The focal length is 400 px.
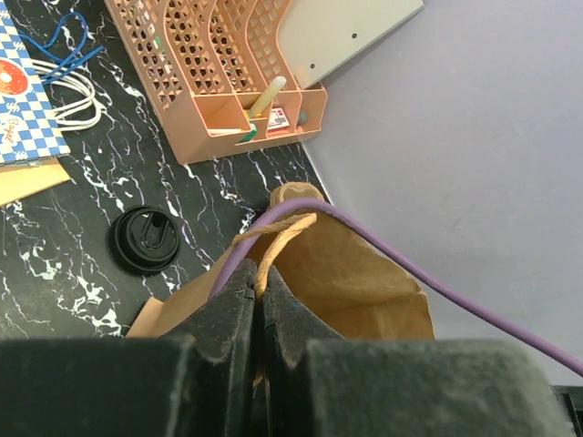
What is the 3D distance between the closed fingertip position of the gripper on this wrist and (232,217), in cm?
47.6

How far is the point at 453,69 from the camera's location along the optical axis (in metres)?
0.647

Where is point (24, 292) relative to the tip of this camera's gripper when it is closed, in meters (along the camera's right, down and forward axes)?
(-0.266, 0.058, 0.240)

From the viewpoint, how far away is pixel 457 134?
2.201ft

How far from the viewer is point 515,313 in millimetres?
700

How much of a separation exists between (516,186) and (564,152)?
78mm

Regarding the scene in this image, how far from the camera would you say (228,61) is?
0.700 metres

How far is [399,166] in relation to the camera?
746 millimetres

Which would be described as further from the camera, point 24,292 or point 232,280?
point 24,292

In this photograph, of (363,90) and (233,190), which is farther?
(363,90)

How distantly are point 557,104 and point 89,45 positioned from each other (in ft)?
2.207

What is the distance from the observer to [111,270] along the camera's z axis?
18.07 inches

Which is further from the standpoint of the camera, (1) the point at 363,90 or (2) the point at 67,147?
(1) the point at 363,90

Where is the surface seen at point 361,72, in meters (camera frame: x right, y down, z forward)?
(0.127, -0.269, 0.737)

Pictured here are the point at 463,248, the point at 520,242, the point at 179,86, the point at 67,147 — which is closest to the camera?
the point at 67,147

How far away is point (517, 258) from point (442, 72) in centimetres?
32.9

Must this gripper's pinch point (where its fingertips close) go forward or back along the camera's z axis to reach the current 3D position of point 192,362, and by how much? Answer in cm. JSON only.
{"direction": "back", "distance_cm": 11.0}

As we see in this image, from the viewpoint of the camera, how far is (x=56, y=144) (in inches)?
16.94

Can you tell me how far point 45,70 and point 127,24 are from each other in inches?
6.65

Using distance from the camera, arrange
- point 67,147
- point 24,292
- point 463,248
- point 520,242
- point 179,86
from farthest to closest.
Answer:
point 463,248 → point 520,242 → point 179,86 → point 67,147 → point 24,292

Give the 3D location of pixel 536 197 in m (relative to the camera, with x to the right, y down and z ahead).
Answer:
(0.375, -0.033, 0.628)

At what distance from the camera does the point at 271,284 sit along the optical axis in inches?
4.54

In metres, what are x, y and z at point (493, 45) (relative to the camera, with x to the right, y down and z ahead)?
(0.300, -0.258, 0.606)

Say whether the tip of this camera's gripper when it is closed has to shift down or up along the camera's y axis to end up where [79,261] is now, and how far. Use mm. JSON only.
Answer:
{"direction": "down", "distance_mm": 31}

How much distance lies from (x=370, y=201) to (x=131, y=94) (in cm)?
48.4

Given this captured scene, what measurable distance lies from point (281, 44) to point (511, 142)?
1.407ft

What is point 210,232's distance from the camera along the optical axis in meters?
0.579
